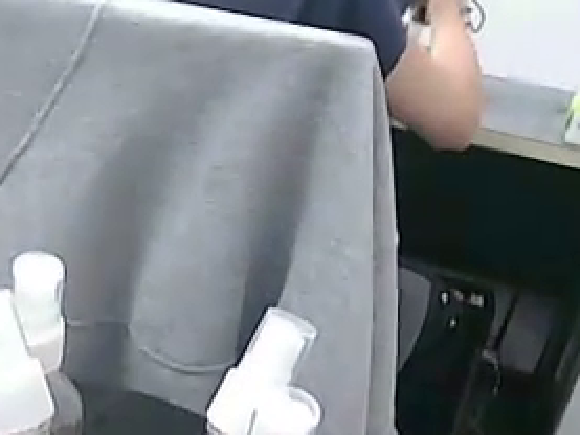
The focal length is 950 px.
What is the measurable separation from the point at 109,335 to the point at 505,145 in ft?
2.777

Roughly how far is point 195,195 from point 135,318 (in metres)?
0.120

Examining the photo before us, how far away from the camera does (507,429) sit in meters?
1.713

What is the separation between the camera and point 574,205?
5.159 ft

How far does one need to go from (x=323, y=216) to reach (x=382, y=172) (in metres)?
0.056

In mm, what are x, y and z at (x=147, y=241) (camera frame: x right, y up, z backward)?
(-116, -19, -770)

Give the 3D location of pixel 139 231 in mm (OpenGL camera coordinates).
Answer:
(-122, -11, -768)

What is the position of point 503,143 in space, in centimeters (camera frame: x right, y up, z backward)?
(31.7, 10.9, -146.3)

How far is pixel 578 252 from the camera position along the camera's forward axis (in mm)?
1595

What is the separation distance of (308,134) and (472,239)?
91.9 cm

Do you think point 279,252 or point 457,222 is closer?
point 279,252

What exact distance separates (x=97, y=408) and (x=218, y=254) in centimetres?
25.3

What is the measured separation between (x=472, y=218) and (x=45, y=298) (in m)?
1.340

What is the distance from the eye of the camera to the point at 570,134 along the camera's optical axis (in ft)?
4.935

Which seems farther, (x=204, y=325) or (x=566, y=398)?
(x=566, y=398)

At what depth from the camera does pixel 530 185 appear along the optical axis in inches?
61.95

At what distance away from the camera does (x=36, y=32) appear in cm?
72.4

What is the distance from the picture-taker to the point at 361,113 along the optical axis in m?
0.739

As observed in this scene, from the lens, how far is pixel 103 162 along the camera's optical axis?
737 millimetres

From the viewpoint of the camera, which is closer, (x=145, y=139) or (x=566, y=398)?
(x=145, y=139)

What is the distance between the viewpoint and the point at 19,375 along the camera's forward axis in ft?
0.952
